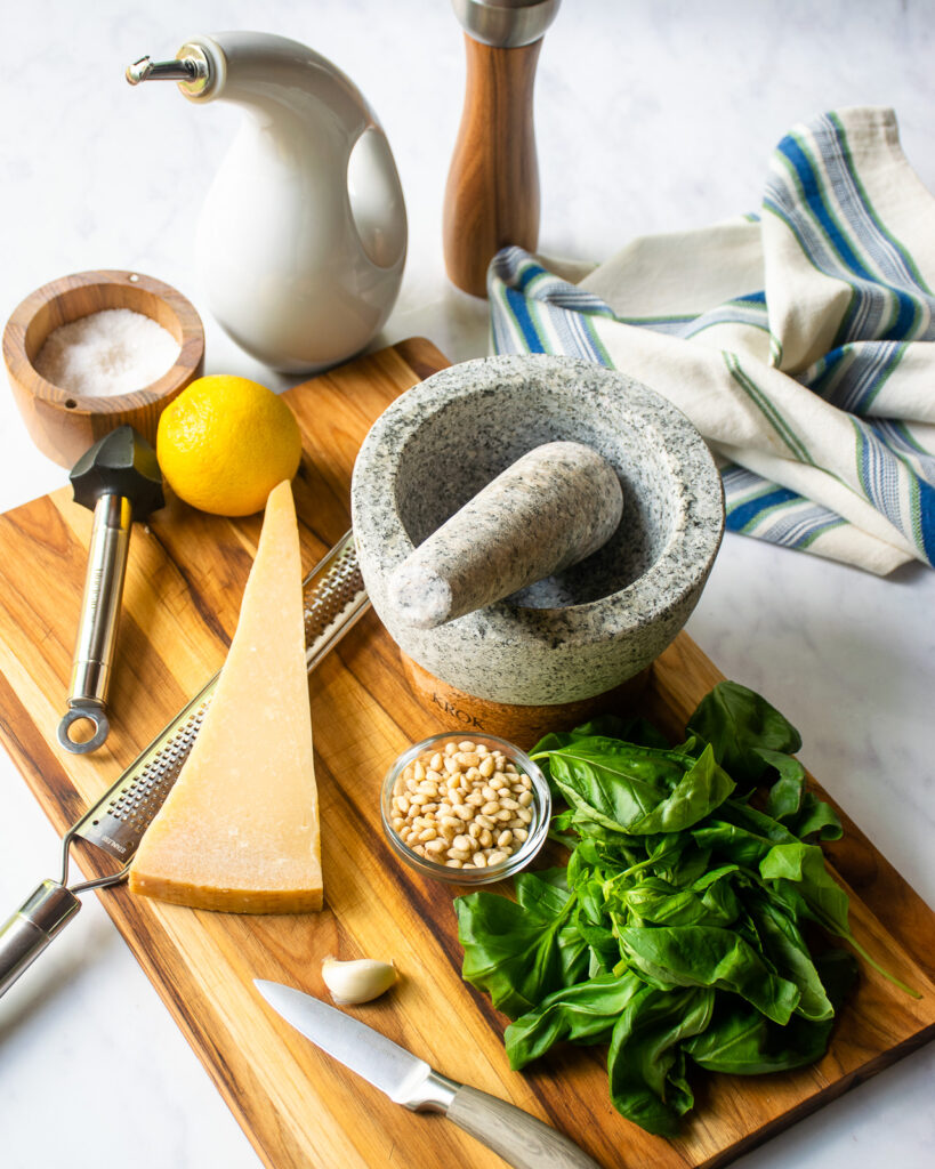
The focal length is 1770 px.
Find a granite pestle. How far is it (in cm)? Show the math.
Location: (510, 535)
Endpoints: (394, 613), (611, 468)
Size in the image = sqrt((611 - 394)^2 + (613 - 468)^2) = 261 px
Physical size ≈ 10.4 cm
Distance from the camera = focal length * physical size / size in the image = 1770 * 10.4 / 261 = 70.5 cm
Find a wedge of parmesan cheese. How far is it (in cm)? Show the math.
Location: (249, 759)
Endpoints: (225, 910), (288, 485)
Size in the image = sqrt((288 - 225)^2 + (910 - 485)^2) = 430 px
Physical size ≈ 18.2 cm
Distance from the camera = focal length * physical size / size in the image = 1770 * 18.2 / 430 = 74.9 cm
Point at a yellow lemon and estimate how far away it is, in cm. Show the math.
Location: (227, 444)
Endpoints: (155, 451), (300, 437)
Size in the image = sqrt((300 - 155)^2 + (451 - 437)^2) = 146 px
Physical size ≈ 6.8 cm
Distance from the camera = focal length * physical size / size in the image = 1770 * 6.8 / 146 = 82.4 cm
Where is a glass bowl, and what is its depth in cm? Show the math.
Location: (458, 808)
Endpoints: (381, 796), (548, 820)
Size in the image = sqrt((548 - 381)^2 + (820 - 796)^2) = 169 px
Physical size ≈ 7.1 cm
Distance from the camera = focal length * physical size / size in the image = 1770 * 7.1 / 169 = 74.4 cm
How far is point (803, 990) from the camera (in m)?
0.690
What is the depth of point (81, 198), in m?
1.045
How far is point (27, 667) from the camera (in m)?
0.806
